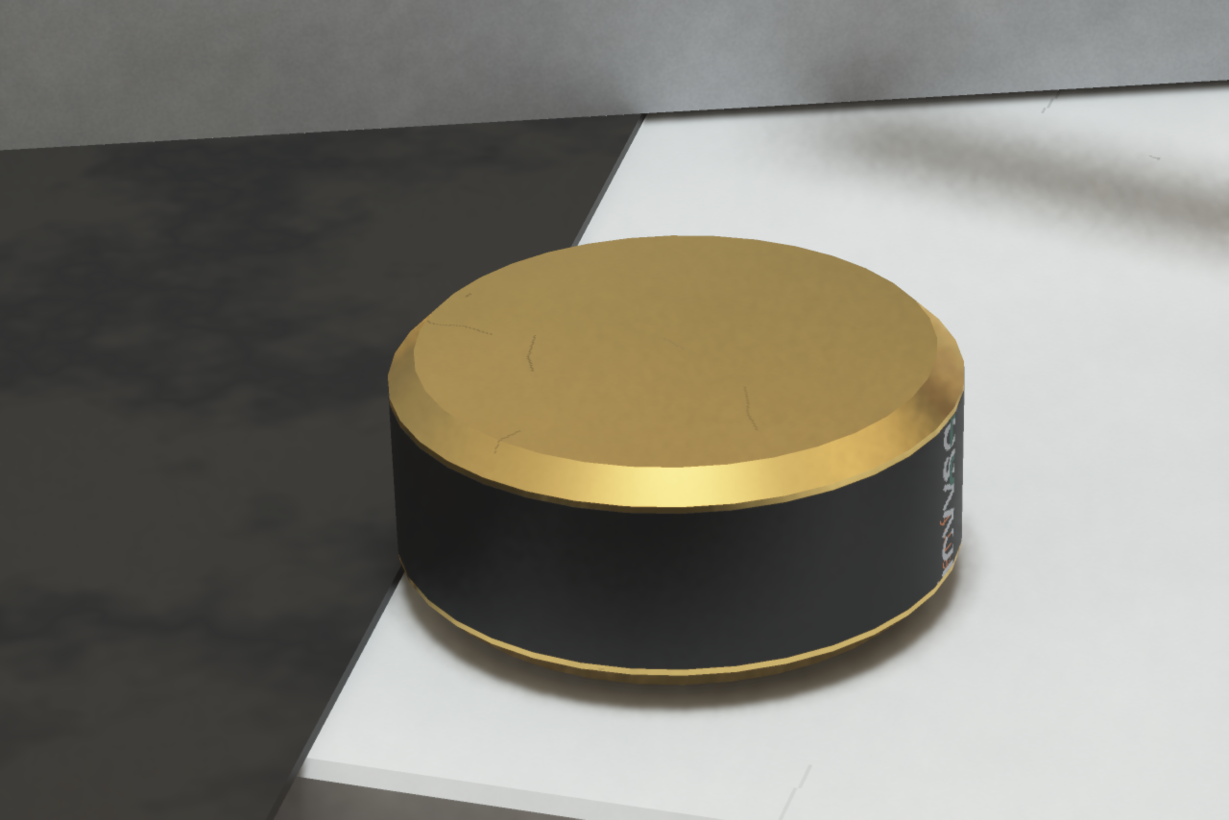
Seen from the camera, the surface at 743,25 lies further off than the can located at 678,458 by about 7.7 inches.
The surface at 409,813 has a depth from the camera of 20.1 inches.
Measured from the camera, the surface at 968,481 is 22.9 inches away.
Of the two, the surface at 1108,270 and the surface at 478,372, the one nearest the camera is the surface at 478,372.
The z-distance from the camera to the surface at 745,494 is 20.0 inches.
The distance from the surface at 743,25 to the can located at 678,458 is 8.3 inches.
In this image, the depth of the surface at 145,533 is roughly 22.4 inches.
